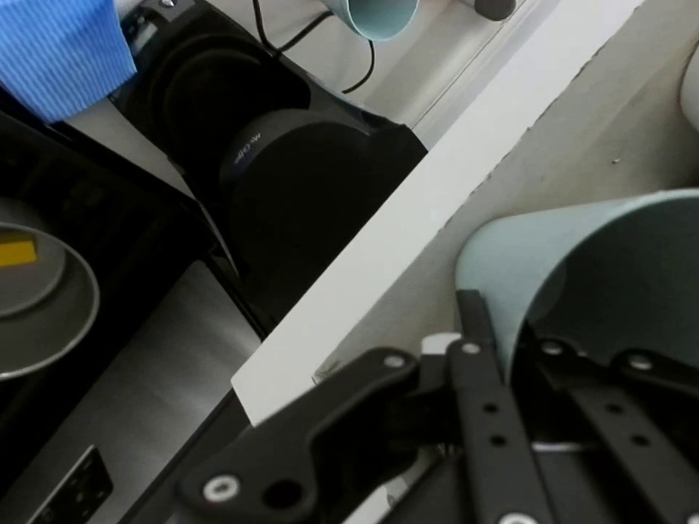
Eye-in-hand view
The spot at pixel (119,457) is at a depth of 620 mm.
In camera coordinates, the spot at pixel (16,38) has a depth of 541 mm.
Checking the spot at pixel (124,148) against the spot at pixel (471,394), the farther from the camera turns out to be the spot at pixel (124,148).
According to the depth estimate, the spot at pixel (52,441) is 691 mm from the camera.
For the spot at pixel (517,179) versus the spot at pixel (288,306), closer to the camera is the spot at pixel (517,179).
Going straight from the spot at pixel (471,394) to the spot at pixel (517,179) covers 163 mm.
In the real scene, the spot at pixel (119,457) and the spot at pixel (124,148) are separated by 355 mm, point to point.
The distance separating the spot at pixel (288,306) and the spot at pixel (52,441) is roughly 412 mm.
